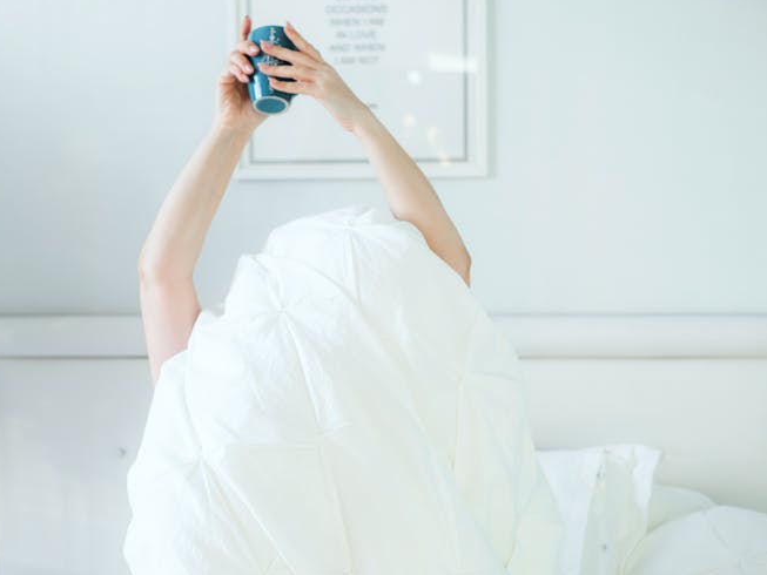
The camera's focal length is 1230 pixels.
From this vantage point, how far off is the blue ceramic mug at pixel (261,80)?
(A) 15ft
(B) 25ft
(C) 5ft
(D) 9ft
(C)
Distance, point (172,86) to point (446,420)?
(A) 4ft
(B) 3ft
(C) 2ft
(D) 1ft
(B)
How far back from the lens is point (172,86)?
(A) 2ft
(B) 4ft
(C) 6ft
(C)
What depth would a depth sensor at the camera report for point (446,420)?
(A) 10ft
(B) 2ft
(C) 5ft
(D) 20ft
(C)
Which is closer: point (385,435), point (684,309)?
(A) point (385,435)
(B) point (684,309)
(A)
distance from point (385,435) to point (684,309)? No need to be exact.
2ft.
